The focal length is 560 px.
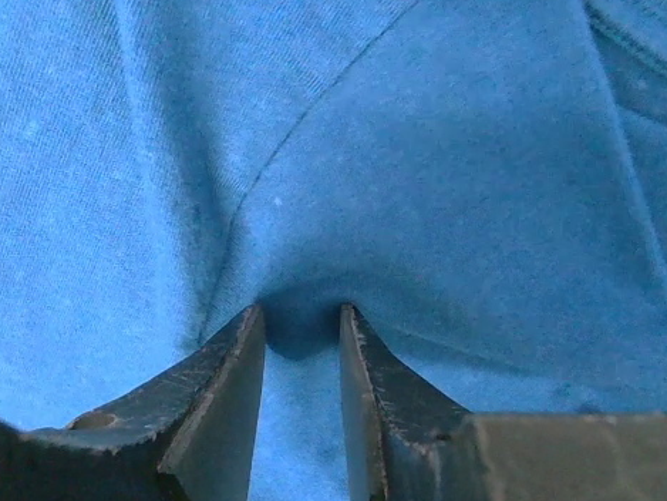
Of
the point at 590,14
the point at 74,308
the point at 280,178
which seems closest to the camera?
the point at 590,14

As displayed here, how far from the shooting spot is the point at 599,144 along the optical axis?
0.12 m

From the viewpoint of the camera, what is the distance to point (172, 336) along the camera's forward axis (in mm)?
150

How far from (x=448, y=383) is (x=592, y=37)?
3.58 inches

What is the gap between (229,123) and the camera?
0.12 meters

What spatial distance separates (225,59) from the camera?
118 mm

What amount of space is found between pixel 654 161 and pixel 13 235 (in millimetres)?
153

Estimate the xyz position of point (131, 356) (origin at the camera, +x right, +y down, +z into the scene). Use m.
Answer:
(-0.057, 0.030, 0.157)

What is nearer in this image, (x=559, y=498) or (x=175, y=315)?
(x=559, y=498)

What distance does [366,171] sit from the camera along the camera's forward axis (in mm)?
126

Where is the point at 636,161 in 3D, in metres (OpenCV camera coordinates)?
(0.065, -0.019, 0.121)

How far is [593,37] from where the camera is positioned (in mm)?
110

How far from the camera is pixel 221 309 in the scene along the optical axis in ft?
0.48

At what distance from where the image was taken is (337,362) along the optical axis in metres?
0.15

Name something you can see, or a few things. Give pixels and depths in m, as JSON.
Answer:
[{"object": "blue cloth", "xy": [423, 124], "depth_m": 0.121}]

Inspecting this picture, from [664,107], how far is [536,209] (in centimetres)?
3.2

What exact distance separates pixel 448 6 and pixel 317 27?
0.086 ft
